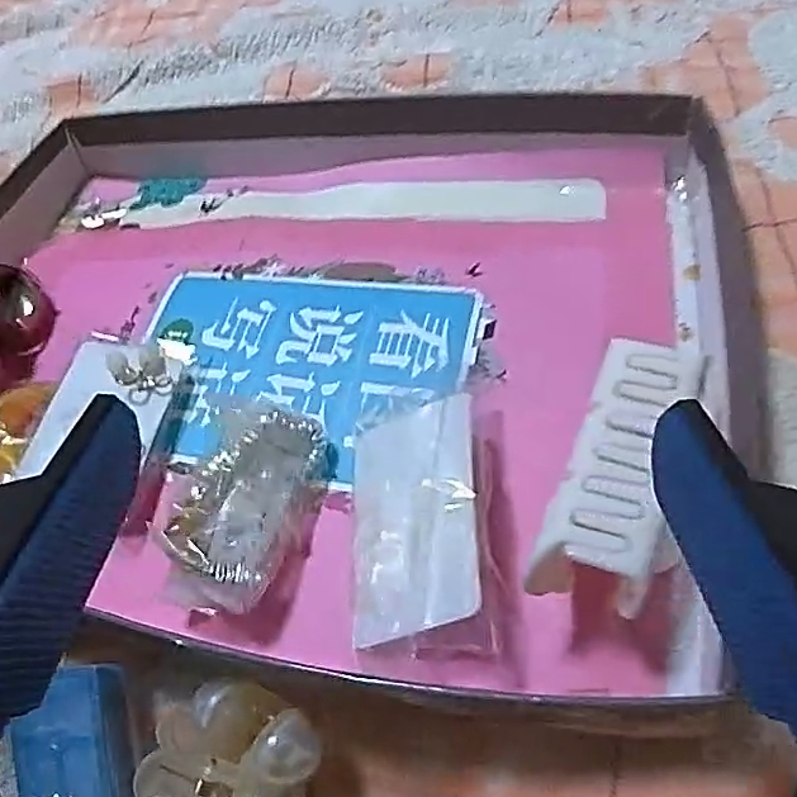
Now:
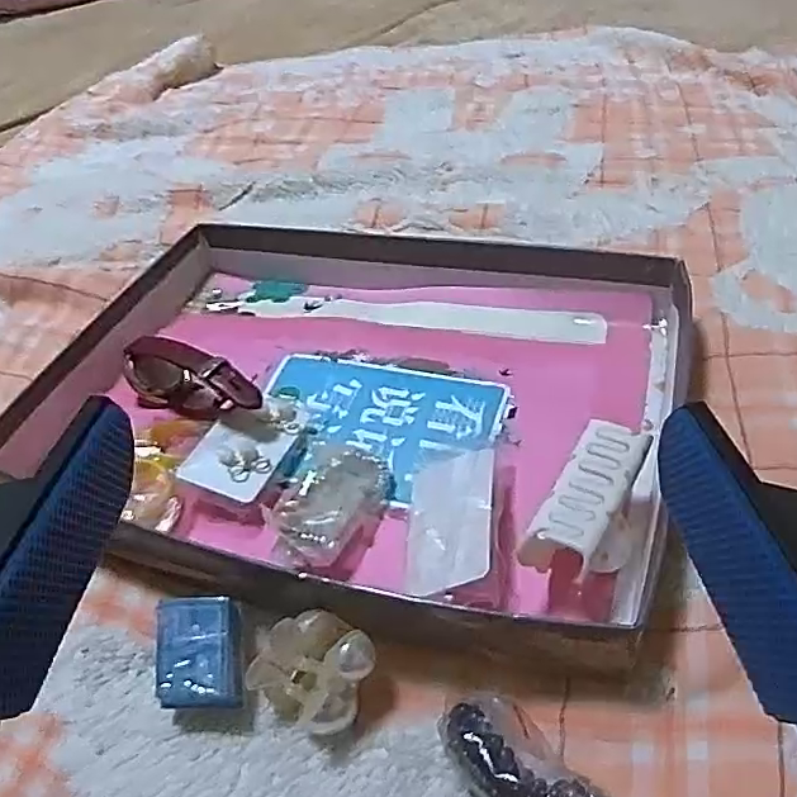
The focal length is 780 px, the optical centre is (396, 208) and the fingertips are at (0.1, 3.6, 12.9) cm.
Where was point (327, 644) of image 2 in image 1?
[245, 738]
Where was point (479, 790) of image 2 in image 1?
out of view
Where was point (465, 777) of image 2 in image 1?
out of view
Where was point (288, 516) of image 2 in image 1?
[185, 528]
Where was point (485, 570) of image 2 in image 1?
[475, 602]
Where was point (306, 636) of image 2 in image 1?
[210, 728]
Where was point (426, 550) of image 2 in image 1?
[383, 566]
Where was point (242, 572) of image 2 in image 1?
[120, 630]
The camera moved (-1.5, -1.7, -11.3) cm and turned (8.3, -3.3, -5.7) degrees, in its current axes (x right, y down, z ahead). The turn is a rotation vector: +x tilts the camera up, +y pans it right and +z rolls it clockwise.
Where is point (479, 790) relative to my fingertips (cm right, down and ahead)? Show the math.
In image 1: out of view, so can't triangulate
Depth by eye ≈ 19.3 cm
Right of the camera ≈ 2.6 cm
Down from the camera ≈ 18.2 cm
From the fingertips = (right, down, depth) - fingertips = (2.6, 18.2, 19.3) - (0.1, 3.6, 12.9) = (2.5, 14.6, 6.4) cm
Is that point where the fingertips would close? no
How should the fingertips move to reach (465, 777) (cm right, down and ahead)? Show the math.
In image 1: out of view, so can't triangulate
Depth by eye ≈ 20.0 cm
Right of the camera ≈ 2.2 cm
Down from the camera ≈ 18.2 cm
From the fingertips = (right, down, depth) - fingertips = (2.2, 18.2, 20.0) - (0.1, 3.6, 12.9) = (2.1, 14.6, 7.1) cm
Is that point where the fingertips would close? no
